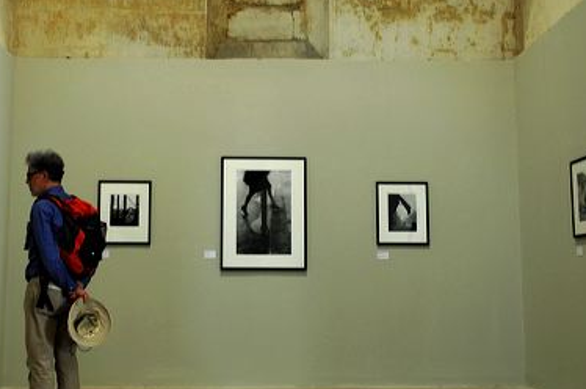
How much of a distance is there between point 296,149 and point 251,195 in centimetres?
64

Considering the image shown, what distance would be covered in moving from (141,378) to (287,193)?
2251 millimetres

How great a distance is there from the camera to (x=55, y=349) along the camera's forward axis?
499 cm

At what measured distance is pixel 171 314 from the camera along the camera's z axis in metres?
8.03

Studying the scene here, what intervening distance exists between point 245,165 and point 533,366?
329cm

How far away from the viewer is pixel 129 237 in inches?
316

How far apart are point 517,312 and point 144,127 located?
13.3ft

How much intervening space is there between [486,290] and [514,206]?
885mm

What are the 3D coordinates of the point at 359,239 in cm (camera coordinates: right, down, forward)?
(64, 43, 828)

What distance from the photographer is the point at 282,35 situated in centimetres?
889

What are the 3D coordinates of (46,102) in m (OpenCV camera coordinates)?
(-2.45, -0.91, 8.17)

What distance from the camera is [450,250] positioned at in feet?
27.4

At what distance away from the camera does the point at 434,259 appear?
328 inches

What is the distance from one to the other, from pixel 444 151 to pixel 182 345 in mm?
3196

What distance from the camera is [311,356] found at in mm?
8125

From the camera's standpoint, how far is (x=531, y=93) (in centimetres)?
810

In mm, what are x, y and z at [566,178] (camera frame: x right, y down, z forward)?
(2286, -142, 7262)

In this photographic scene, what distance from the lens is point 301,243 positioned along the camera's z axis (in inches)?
323
